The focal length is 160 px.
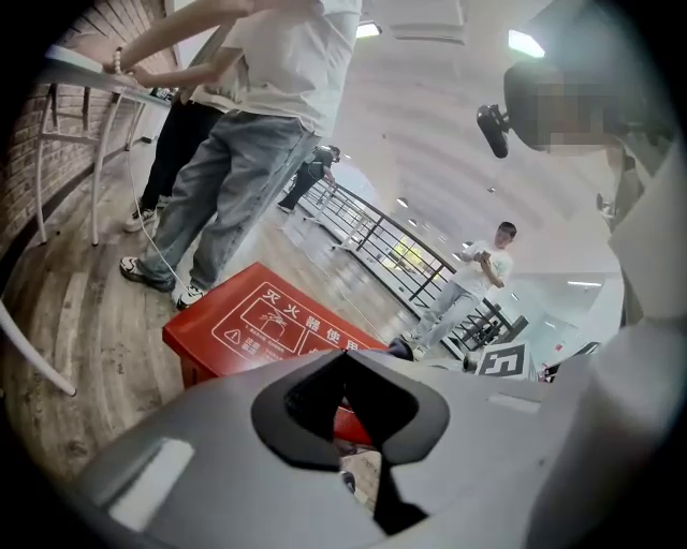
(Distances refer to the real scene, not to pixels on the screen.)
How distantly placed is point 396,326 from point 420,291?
1.23m

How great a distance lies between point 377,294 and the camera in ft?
7.63

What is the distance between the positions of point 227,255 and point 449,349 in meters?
3.28

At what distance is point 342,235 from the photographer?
340.0 cm

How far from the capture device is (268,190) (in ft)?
1.56

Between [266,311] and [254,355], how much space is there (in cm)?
6.9

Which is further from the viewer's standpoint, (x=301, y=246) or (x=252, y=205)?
(x=301, y=246)

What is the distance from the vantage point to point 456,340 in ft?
8.92

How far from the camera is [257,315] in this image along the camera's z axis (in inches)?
7.97

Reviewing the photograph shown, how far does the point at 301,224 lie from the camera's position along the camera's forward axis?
273.8cm

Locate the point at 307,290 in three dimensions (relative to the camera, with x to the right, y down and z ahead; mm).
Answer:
(-297, 148, 1330)

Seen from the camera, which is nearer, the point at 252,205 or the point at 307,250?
the point at 252,205

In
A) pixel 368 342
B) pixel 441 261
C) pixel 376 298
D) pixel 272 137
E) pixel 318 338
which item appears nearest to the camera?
pixel 318 338

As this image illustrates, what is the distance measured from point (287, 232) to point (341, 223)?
1.80 meters

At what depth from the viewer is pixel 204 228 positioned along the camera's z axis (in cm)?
47.1

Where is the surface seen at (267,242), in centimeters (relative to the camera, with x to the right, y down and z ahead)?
(-75.3, -29.7, 152.4)

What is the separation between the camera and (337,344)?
0.818ft

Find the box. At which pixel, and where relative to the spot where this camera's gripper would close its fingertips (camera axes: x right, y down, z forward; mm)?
[263, 323], offset (-115, 15, 90)
